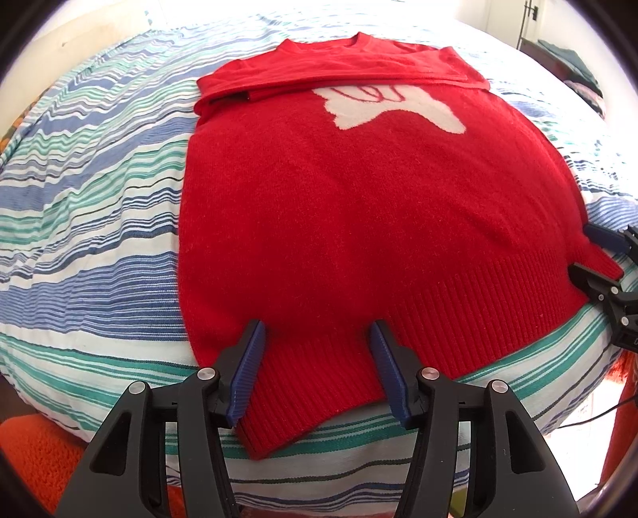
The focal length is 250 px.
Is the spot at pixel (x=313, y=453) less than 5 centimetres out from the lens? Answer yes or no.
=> No
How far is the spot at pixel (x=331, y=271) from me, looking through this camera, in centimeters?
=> 10.7 centimetres
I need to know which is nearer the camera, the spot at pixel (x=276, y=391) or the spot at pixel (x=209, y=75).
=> The spot at pixel (x=276, y=391)
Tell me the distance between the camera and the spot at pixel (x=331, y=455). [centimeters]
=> 7.9 centimetres
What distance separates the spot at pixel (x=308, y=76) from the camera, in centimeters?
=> 19.5 centimetres
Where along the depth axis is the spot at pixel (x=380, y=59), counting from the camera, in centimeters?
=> 21.6 centimetres
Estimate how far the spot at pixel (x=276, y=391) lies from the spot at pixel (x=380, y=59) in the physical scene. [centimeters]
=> 34.1 centimetres
